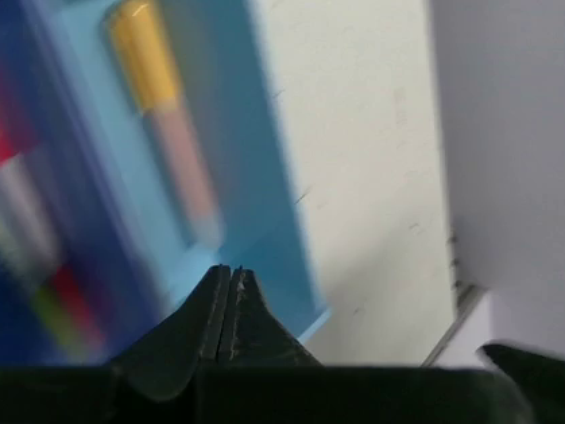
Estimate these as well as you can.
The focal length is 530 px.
Operator: How far is point (x=534, y=308) from me, looking through this camera? Report lengths in millimeters.
Robot: The z-distance from the camera to point (x=534, y=308) is 580 millimeters.
Operator: How far is point (x=89, y=51) from me, looking through this camera? Report lengths in millimeters.
Robot: The z-distance from the camera to point (x=89, y=51) is 209 millimeters.
Operator: How far is point (x=463, y=198) from me, looking through this camera? Report lengths in millimeters.
Robot: The z-distance from the camera to point (x=463, y=198) is 557 millimeters.
Operator: How far is point (x=219, y=171) from me, looking through this camera? Report lengths in millimeters.
Robot: The z-distance from the camera to point (x=219, y=171) is 245 millimeters.
